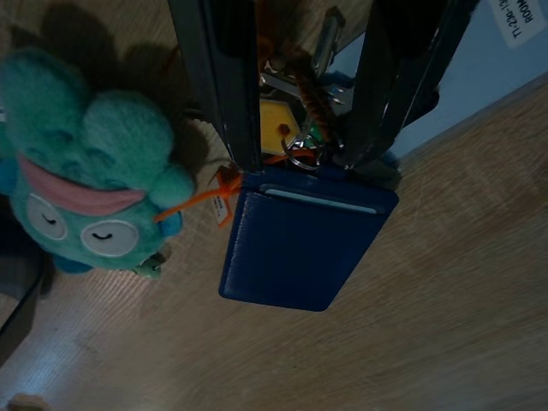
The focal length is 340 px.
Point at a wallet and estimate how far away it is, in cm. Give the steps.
Pixel: (300, 245)
Opposite edges: (232, 228), (363, 254)
Size in the image = √((363 - 232)² + (254 - 228)²) = 134 px
Actual size ≈ 6.8 cm
Distance from the camera = focal length · actual size / size in the image = 340 · 6.8 / 134 = 17.3 cm
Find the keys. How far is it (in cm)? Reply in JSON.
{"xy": [296, 128], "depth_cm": 13.4}
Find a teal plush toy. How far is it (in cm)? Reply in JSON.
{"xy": [95, 179], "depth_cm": 12.7}
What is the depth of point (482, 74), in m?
0.122
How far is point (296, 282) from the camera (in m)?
0.188
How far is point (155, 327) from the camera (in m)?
0.250
